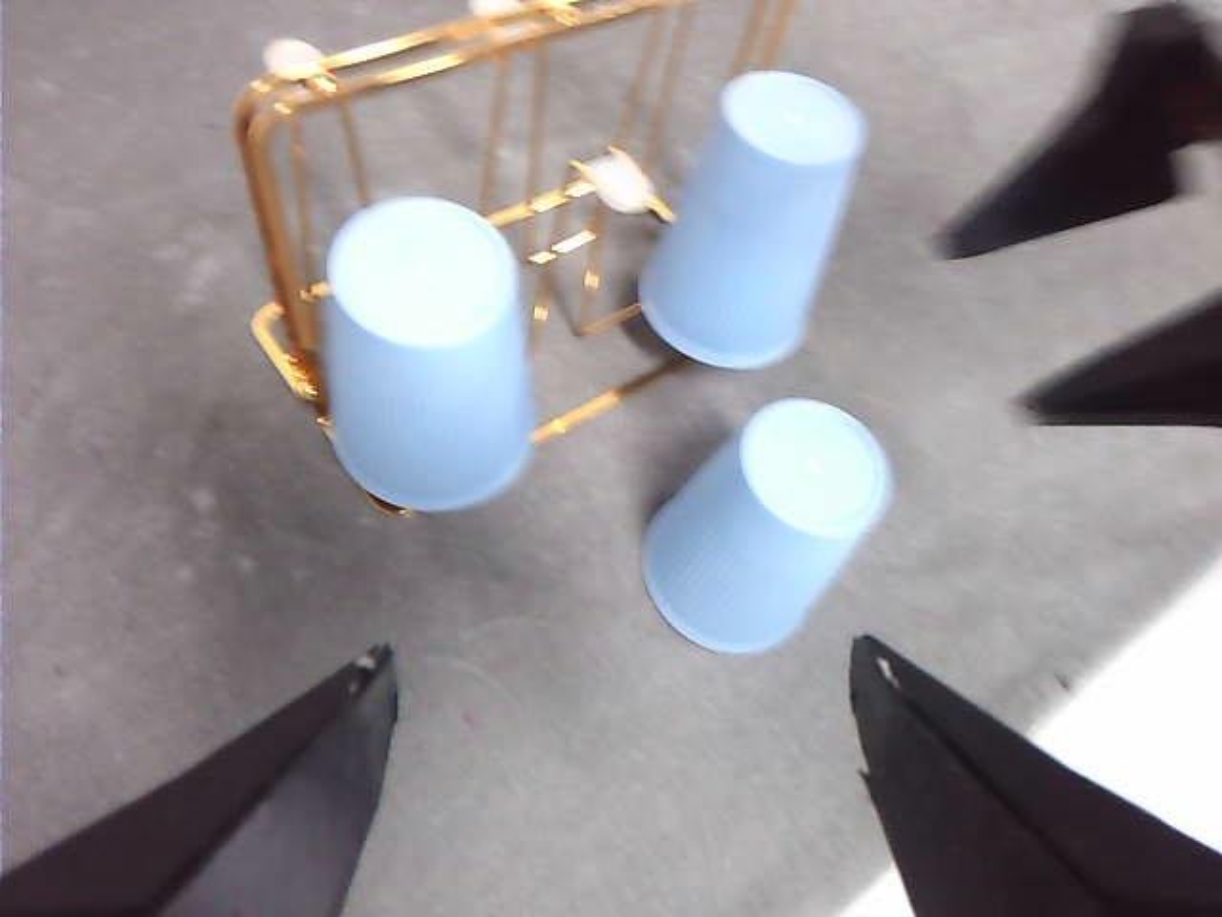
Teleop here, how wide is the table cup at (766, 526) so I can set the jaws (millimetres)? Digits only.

68

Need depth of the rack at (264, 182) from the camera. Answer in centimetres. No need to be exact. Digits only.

28

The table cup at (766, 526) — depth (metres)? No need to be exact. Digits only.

0.31

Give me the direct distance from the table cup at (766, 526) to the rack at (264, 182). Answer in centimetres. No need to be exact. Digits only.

20

